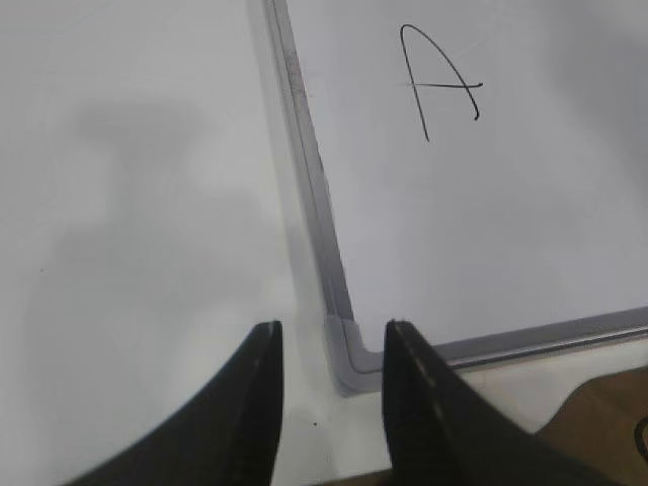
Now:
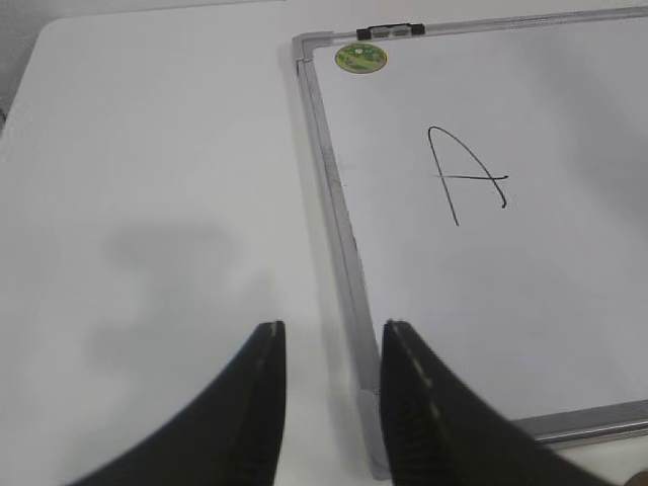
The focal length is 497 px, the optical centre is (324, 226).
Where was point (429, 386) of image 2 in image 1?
on the gripper
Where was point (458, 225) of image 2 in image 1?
[428, 140]
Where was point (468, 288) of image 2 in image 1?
[435, 207]
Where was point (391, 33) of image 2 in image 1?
out of view
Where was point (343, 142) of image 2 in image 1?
[307, 44]
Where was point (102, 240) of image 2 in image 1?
[47, 161]
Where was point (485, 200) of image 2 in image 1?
[457, 112]
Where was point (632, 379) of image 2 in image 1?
[588, 295]
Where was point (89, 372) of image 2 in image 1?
[48, 303]
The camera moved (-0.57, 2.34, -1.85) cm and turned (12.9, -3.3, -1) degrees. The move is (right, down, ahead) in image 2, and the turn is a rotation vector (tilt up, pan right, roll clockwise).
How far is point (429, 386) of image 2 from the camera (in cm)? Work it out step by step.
Same point in image 1: it moves with the camera, so can't triangulate
Depth ~ 8.7 cm
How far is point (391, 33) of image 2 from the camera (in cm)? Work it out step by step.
Same point in image 1: out of view, so can't triangulate
Depth ~ 59.0 cm
